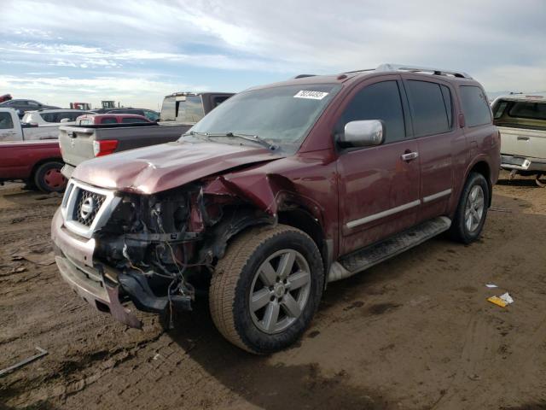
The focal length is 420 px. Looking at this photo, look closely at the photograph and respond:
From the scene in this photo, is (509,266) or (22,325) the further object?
(509,266)

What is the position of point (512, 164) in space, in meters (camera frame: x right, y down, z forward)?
(5.02, -0.85, 8.89)

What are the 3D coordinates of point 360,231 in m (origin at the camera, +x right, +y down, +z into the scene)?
(0.73, 0.22, 3.54)

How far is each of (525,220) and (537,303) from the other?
3.15 m

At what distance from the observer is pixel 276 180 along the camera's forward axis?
2.89 metres

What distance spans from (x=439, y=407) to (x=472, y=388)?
302 mm

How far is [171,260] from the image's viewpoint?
8.66ft

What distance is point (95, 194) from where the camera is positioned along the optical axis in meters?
2.82

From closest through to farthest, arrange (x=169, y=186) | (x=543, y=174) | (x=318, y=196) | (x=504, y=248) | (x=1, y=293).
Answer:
1. (x=169, y=186)
2. (x=318, y=196)
3. (x=1, y=293)
4. (x=504, y=248)
5. (x=543, y=174)

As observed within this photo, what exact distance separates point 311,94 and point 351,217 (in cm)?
111

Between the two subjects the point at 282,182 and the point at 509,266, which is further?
the point at 509,266

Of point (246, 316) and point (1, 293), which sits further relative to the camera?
point (1, 293)

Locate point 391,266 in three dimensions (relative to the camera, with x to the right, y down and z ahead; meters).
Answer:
(1.26, 0.65, 4.50)

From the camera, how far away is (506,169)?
30.6ft

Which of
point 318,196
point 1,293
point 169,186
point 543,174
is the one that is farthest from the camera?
point 543,174

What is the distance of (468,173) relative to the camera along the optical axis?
4.99 m

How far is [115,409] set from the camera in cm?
243

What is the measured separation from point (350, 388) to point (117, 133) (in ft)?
16.0

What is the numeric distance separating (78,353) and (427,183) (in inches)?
133

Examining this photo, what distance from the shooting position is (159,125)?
694cm

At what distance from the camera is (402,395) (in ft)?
8.14

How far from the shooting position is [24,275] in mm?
4332

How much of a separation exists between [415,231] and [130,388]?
3.03 m
